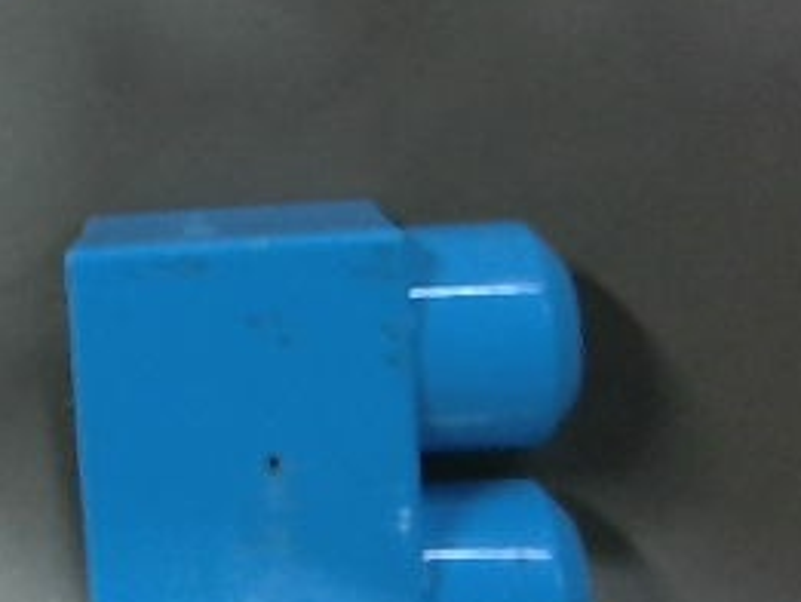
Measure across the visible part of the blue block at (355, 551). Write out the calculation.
True span: about 5.7 cm
Opposite edges: (90, 561), (578, 544)
Span in pixels = sqrt((578 - 90)^2 + (561 - 544)^2) = 488 px
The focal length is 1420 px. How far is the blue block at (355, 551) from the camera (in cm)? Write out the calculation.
Distance from the camera = focal length * true span / span in pixels = 1420 * 5.7 / 488 = 16.6 cm
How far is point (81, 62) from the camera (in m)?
0.185
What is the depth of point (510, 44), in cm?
18.3
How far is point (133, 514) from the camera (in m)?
0.157
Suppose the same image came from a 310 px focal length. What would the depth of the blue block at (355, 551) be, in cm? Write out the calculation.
Distance from the camera = focal length * true span / span in pixels = 310 * 5.7 / 488 = 3.6 cm
